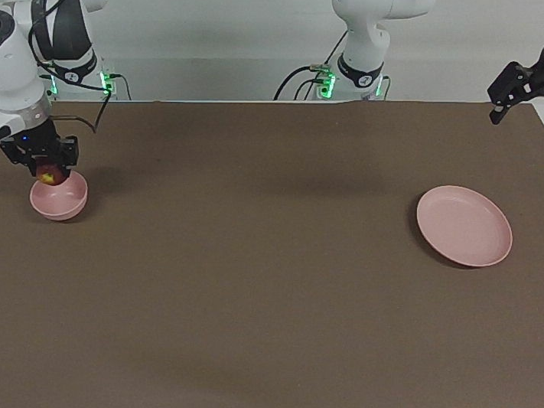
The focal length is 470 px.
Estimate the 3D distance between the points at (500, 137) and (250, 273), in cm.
75.1
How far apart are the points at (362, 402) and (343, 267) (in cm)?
25.7
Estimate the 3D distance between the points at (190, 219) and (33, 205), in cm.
34.5
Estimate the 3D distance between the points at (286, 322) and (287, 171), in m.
0.365
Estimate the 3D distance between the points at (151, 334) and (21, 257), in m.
0.317
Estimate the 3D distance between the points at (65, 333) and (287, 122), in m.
0.725
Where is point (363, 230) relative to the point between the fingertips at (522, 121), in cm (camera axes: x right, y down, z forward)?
-15.0, 19.5, 28.9
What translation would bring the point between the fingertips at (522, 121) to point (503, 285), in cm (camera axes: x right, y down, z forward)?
10.8, 30.0, 21.9
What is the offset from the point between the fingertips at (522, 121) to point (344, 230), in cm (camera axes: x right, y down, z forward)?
-19.1, 19.4, 29.1
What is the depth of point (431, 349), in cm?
86.3
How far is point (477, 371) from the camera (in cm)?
84.3
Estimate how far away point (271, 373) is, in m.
0.837
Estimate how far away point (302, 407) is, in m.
0.801
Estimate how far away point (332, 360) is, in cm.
85.4
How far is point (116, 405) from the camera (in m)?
0.804
